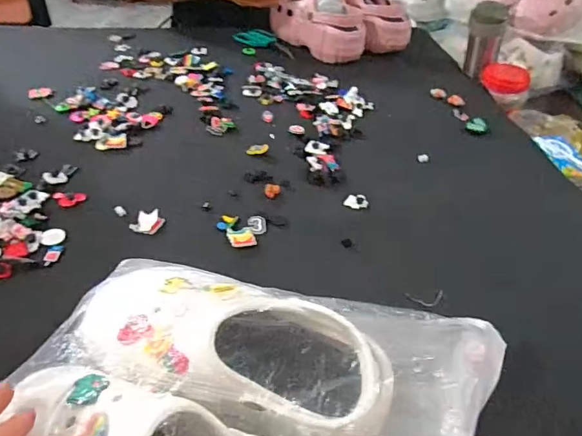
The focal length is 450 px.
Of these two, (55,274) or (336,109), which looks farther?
(336,109)

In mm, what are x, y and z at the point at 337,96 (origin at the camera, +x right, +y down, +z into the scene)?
(81, -211, 790)

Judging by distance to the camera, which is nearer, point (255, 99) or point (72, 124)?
point (72, 124)

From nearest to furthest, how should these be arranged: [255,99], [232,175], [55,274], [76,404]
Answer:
[76,404]
[55,274]
[232,175]
[255,99]

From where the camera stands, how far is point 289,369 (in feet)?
0.930

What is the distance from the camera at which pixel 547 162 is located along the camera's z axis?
2.271 feet

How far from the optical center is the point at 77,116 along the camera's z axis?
2.307 feet

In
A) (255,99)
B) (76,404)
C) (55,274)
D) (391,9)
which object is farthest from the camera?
(391,9)

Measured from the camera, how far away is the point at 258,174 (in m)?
0.625

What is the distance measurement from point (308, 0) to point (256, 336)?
0.791 meters

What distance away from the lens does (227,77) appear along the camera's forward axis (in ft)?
2.727

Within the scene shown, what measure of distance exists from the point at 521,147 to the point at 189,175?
52.2 centimetres

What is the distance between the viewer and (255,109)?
751mm

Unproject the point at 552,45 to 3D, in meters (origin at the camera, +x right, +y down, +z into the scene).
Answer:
(0.616, -0.406, 1.064)

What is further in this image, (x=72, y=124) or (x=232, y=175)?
(x=72, y=124)

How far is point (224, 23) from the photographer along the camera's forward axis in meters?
1.051

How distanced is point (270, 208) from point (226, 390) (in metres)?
0.319

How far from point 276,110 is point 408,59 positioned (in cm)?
35.7

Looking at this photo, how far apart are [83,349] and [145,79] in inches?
23.73

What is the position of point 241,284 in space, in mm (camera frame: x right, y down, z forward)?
(-41, 55, 367)

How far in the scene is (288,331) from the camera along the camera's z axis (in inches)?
11.70

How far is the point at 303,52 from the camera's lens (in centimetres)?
94.3

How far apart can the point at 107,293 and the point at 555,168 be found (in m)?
0.654
